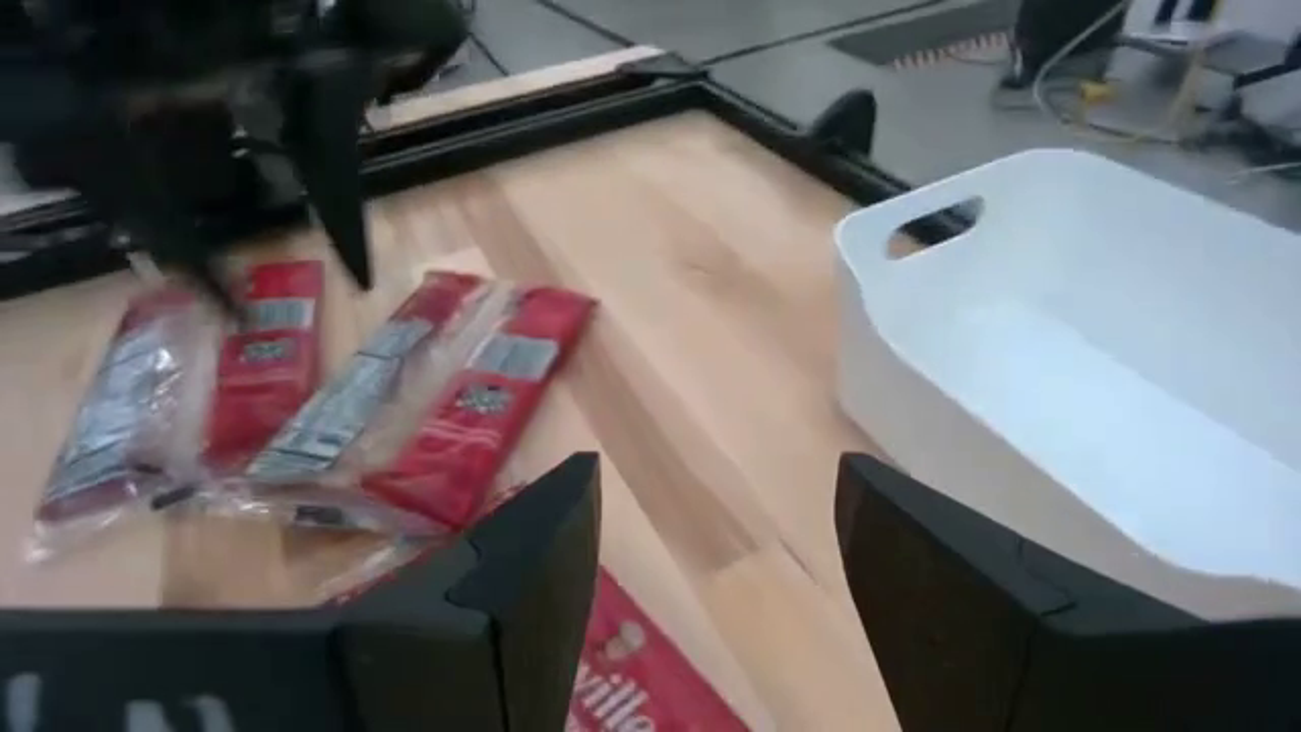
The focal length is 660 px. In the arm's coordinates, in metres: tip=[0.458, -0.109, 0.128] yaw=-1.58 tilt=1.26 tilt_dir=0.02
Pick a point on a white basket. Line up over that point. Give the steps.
White basket: pixel (1100, 348)
Going straight down, the gripper lands: below the image
Offset right in the image: about 0.182 m
Offset up in the image: about 0.168 m
Image right, in the arm's axes = (cos(yaw), sin(yaw)) = (cos(-1.58), sin(-1.58)) = (-0.009, -1.000)
Image up, in the arm's axes = (-sin(yaw), cos(yaw)) = (1.000, -0.009)
Move = offset right * image right + offset up * image up = 0.182 * (-0.009, -1.000) + 0.168 * (1.000, -0.009) = (0.166, -0.184) m
Target = tip + move = (0.458, -0.109) + (0.166, -0.184) = (0.624, -0.293) m
Distance to move = sqrt(0.166^2 + (-0.184)^2) = 0.248 m
Lined up to begin with (within 0.02 m)? 0.248 >= 0.02, so no
